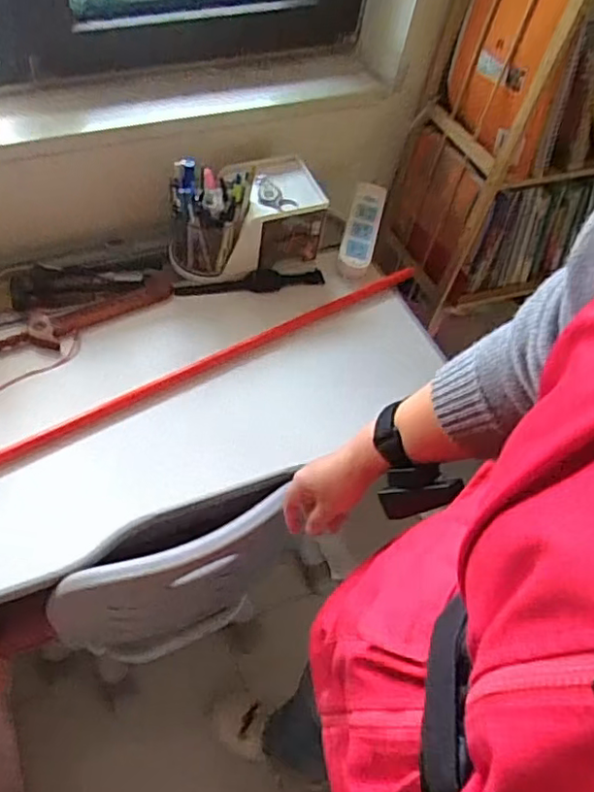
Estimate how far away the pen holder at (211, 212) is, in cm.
94.2
